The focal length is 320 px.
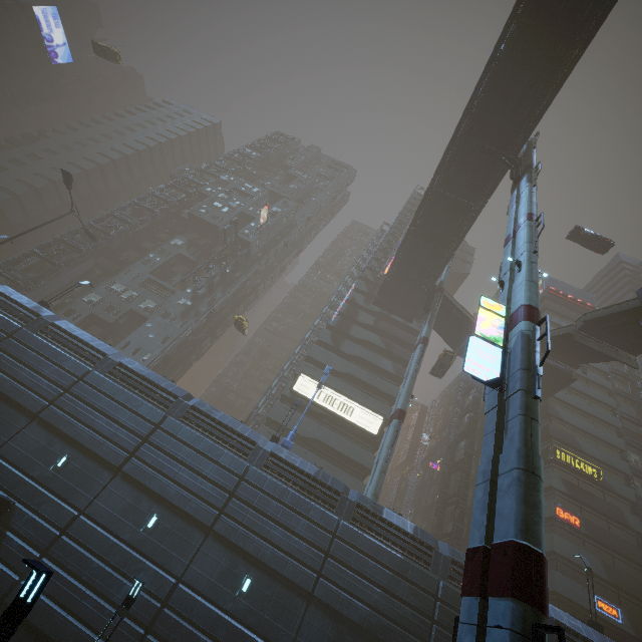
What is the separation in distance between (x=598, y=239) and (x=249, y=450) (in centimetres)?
4184

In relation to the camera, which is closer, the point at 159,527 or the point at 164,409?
the point at 159,527

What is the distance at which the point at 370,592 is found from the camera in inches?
642

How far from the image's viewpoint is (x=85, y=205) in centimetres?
6116

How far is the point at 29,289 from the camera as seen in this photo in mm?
38375

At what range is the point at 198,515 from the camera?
16.9 metres

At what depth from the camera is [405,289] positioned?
137ft

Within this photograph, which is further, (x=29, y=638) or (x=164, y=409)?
(x=164, y=409)

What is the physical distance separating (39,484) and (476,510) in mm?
20798

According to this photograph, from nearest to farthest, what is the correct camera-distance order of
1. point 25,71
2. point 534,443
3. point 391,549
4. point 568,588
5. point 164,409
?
point 534,443
point 391,549
point 164,409
point 568,588
point 25,71

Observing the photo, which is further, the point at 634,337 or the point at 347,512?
the point at 634,337

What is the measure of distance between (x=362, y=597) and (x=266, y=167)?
248 feet

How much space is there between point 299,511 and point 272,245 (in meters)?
44.5

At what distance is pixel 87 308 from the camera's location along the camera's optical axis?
39875 mm

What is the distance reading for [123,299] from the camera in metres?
41.9

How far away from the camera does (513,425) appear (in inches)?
379

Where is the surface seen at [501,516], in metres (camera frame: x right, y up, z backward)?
(4.55, -4.93, -8.11)

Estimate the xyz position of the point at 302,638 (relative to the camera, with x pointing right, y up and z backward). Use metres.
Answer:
(-0.86, -14.72, -14.88)

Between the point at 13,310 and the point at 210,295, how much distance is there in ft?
77.1

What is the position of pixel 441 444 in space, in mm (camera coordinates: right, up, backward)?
(17957, -18404, -47688)

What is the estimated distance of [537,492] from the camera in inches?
316

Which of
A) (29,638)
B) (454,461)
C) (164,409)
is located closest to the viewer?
(29,638)

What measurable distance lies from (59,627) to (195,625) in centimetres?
545
